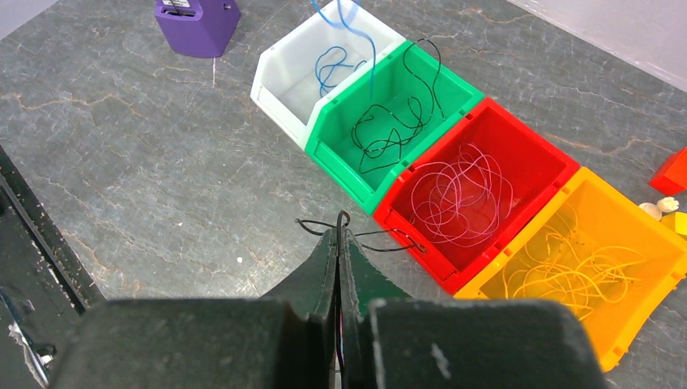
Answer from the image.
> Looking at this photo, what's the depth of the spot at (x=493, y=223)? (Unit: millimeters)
411 millimeters
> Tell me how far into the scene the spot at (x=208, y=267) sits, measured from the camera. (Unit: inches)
17.0 inches
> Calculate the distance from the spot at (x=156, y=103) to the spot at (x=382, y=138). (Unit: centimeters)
35.3 centimeters
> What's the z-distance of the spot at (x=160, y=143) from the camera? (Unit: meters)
0.507 meters
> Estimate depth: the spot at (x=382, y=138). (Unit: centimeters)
46.7 centimeters
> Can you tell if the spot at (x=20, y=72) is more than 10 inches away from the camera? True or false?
True
